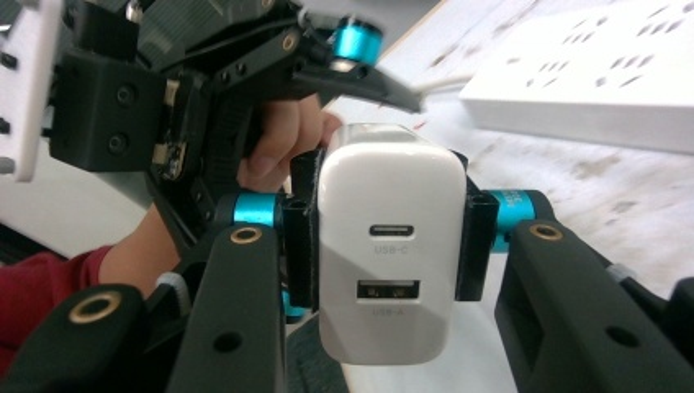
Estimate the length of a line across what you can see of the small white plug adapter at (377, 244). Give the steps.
True size ≈ 3.3 cm
Endpoints: (319, 244), (459, 244)
Size in the image = 459 - 319 = 140 px
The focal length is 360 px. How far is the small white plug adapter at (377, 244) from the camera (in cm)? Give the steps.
Depth = focal length * true size / size in the image = 360 * 3.3 / 140 = 8.5 cm
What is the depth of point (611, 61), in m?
0.188
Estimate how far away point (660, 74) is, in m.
0.163
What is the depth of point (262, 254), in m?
0.069
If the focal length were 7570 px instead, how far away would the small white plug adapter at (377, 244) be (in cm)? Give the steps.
Depth = focal length * true size / size in the image = 7570 * 3.3 / 140 = 178.4 cm
